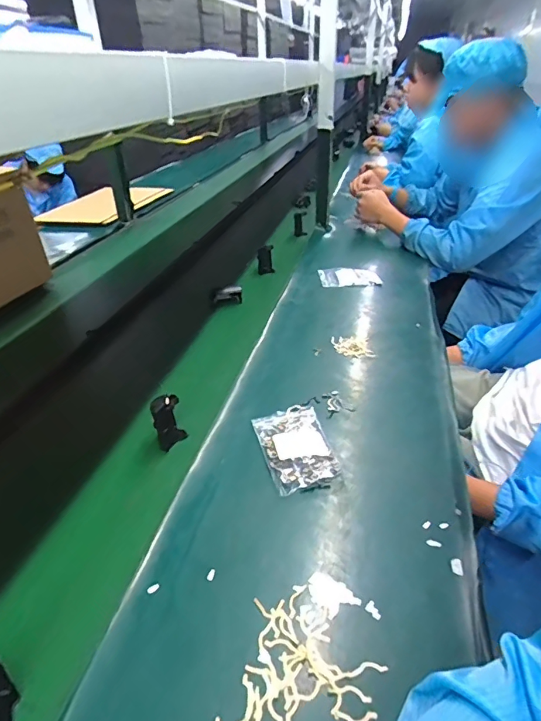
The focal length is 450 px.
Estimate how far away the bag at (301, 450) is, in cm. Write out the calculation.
Edge pixels: (279, 411), (309, 489)
Actual size ≈ 11.8 cm
Size in pixels = √((309 - 279)² + (489 - 411)²) = 84 px
Distance from the camera = focal length · actual size / size in pixels = 450 · 11.8 / 84 = 63.2 cm
